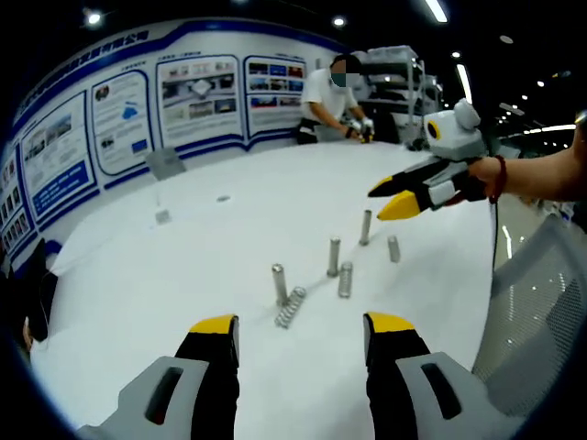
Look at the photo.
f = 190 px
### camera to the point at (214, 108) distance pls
Looks like 1.744 meters.

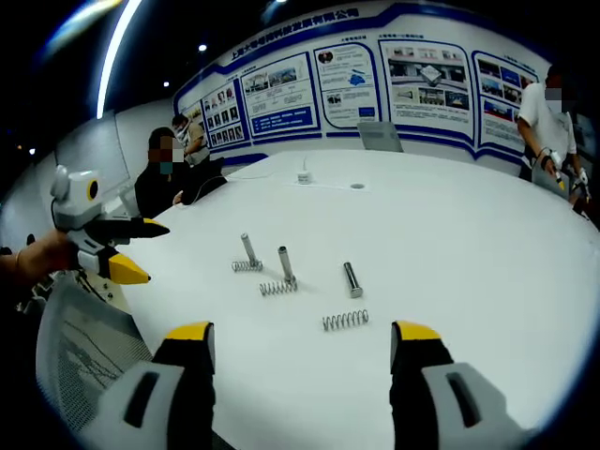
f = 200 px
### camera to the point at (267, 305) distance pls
Looks like 0.245 meters.

